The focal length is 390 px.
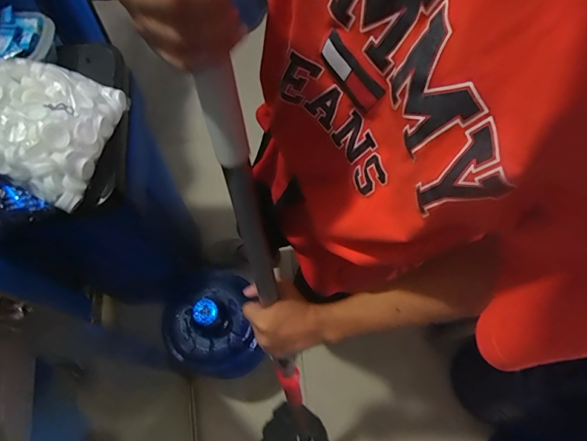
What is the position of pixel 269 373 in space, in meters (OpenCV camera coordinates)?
(-0.080, 0.498, 1.235)

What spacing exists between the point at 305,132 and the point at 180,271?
31.37 inches

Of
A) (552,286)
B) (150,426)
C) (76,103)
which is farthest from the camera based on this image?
(150,426)

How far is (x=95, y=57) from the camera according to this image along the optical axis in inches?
28.01

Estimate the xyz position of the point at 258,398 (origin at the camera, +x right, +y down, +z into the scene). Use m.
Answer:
(-0.114, 0.566, 1.197)

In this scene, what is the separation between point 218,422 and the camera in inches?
45.12

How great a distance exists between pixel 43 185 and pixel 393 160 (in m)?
0.470

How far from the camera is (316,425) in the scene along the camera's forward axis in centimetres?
114.3

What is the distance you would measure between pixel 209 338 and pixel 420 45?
0.820 m

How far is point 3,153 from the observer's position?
0.507 m

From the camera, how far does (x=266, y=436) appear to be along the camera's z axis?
1123 mm

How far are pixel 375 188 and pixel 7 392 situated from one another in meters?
0.369

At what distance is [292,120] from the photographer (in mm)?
385

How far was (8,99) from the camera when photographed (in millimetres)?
513

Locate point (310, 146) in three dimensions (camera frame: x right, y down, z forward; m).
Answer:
(0.016, -0.071, 0.393)

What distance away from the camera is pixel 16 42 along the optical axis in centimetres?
59.4

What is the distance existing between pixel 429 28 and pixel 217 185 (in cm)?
145.1

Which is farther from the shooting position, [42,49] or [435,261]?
[42,49]

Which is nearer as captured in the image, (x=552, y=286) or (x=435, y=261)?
(x=552, y=286)

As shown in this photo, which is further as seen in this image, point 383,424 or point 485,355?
point 383,424

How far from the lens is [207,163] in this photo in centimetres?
161.0

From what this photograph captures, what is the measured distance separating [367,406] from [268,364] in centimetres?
34.1

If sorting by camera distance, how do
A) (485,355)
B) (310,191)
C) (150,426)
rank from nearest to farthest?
(485,355)
(310,191)
(150,426)
